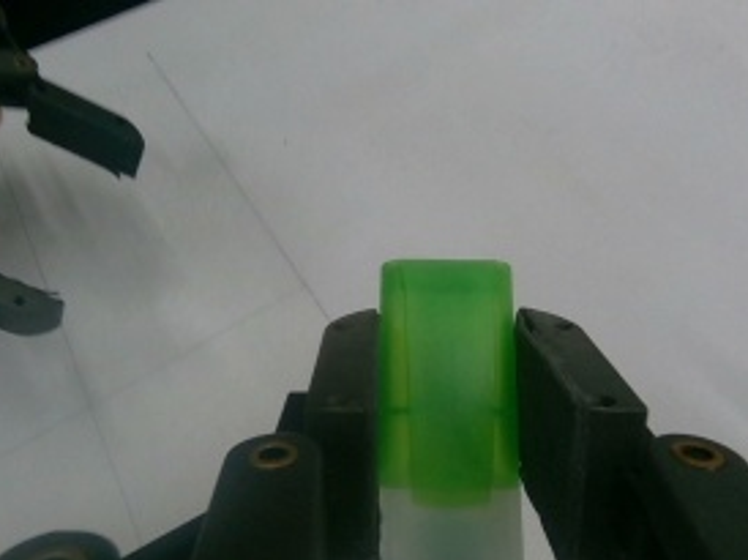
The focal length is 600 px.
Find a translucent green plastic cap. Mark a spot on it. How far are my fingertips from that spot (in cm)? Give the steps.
Where the fingertips would meet: at (441, 361), depth ≈ 11.2 cm
Translucent green plastic cap: at (446, 299), depth ≈ 9.3 cm
Forward = object depth − fingertip depth = 9.3 − 11.2 = -1.9 cm
Right of the fingertips ≈ -0.1 cm
Down from the fingertips ≈ -1.1 cm
Distance = √(forward² + right² + down²) = √((-1.9)² + (-0.1)² + (-1.1)²) = 2.2 cm
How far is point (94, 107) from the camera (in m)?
0.215
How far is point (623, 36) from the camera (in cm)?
29.6
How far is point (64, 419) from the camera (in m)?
0.216
